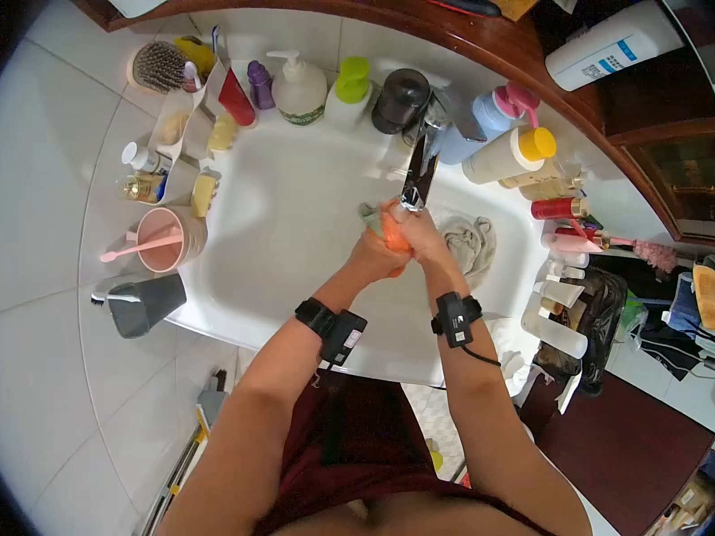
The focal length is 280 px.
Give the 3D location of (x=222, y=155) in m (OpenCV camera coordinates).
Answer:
(-0.232, -0.192, 0.402)

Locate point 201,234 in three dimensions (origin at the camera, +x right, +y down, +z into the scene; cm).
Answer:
(-24.9, -5.4, 38.7)

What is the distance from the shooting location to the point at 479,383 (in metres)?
0.314

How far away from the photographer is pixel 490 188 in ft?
1.563

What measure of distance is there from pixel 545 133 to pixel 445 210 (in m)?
0.331

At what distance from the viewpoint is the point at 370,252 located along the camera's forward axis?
1.336 ft

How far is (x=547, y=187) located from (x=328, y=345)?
1.461ft

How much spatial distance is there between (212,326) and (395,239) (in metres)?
0.373

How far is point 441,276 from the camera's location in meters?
0.389

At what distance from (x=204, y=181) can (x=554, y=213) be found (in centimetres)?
61.1

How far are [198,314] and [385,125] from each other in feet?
1.514

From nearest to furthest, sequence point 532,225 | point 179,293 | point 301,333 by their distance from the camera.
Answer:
1. point 301,333
2. point 179,293
3. point 532,225

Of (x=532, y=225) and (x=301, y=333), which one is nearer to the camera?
(x=301, y=333)

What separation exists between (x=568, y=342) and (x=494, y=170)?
320 mm

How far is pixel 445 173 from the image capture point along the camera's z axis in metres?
0.491

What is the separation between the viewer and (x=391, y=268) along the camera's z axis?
1.387 feet

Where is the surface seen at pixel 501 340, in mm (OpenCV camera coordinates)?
(299, 149, 504)

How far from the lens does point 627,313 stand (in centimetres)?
54.8

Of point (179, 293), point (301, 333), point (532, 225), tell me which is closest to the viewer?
point (301, 333)

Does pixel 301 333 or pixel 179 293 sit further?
pixel 179 293

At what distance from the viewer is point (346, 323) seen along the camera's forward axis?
13.26 inches

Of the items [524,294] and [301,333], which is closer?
[301,333]

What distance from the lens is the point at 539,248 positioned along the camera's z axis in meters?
0.482
